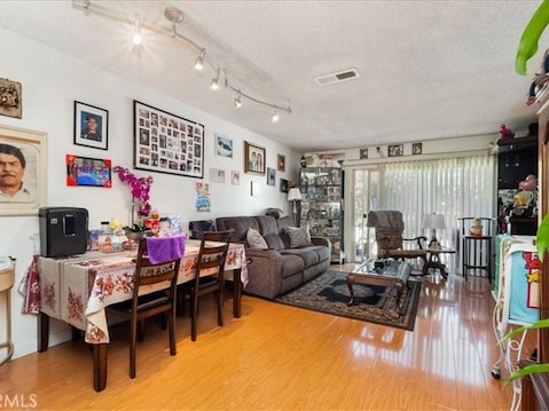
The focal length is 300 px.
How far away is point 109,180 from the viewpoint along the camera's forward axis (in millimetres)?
2687

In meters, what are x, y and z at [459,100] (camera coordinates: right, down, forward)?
(2.07, -1.19, 3.49)

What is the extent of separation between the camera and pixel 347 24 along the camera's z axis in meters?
2.02

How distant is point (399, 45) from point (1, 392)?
355cm

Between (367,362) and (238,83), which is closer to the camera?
(367,362)

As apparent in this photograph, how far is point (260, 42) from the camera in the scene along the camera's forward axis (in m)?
2.21

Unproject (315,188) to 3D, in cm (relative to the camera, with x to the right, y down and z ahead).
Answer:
(82, -35, 615)

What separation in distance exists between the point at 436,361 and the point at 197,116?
3473mm

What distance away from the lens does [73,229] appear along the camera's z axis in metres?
2.21

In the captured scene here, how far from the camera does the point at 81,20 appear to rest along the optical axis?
1928 mm

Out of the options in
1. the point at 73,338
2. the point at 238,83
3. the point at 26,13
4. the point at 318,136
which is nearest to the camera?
the point at 26,13

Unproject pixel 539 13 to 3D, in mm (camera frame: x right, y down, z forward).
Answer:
(364, -267, 436)

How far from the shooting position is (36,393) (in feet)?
5.61

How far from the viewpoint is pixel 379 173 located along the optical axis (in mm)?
5883

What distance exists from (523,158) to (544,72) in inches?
162

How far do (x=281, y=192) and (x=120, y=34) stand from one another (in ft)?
13.8

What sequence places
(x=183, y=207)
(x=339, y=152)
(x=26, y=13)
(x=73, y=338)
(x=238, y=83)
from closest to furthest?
1. (x=26, y=13)
2. (x=73, y=338)
3. (x=238, y=83)
4. (x=183, y=207)
5. (x=339, y=152)

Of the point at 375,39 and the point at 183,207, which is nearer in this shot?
the point at 375,39

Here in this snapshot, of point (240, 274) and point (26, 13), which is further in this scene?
point (240, 274)

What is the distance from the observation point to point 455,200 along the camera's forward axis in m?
5.29

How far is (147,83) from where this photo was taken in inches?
115

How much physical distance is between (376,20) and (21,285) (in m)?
3.13

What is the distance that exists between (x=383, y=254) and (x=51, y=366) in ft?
14.2
